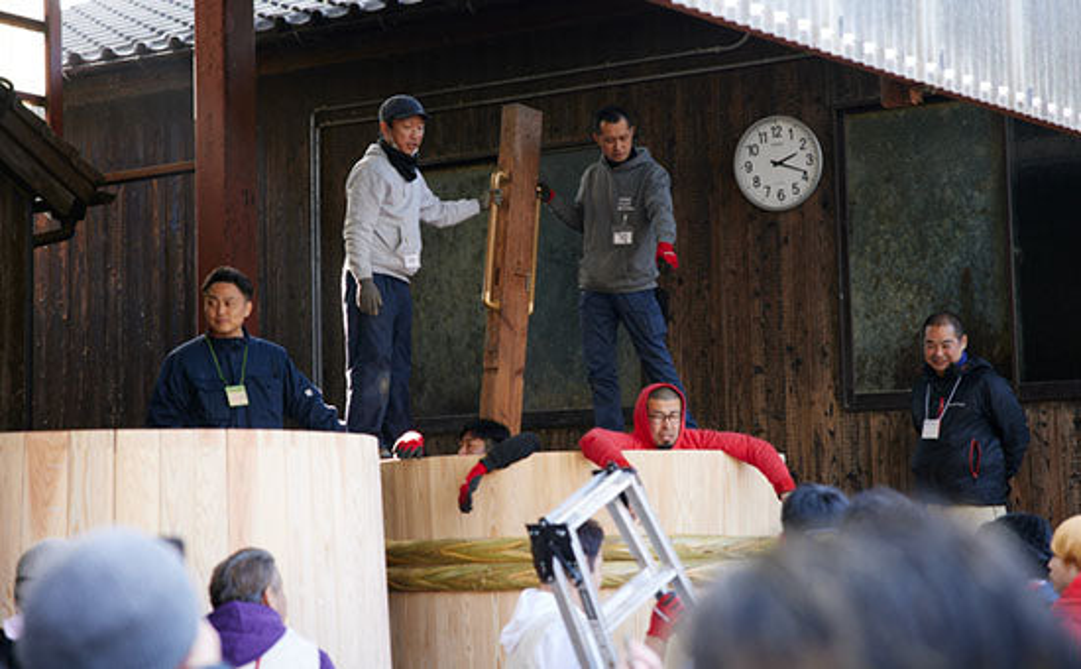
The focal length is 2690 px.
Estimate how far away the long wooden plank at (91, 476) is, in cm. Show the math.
Edge pixels: (91, 430), (91, 529)
True size ~ 34.8 cm
Size in the image = 529 - 430 = 99 px
Depth = focal length * true size / size in the image = 2690 * 34.8 / 99 = 945.6 cm
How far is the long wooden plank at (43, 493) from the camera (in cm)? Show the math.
Edge pixels: (46, 432), (45, 538)
True size ~ 37.3 cm
Size in the image = sqrt((46 - 45)**2 + (538 - 432)**2) = 106 px
Depth = focal length * true size / size in the image = 2690 * 37.3 / 106 = 946.6 cm
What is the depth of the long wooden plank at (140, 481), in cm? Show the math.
Edge pixels: (138, 429), (138, 527)
True size ~ 34.7 cm
Size in the image = 527 - 429 = 98 px
Depth = focal length * true size / size in the image = 2690 * 34.7 / 98 = 952.5 cm
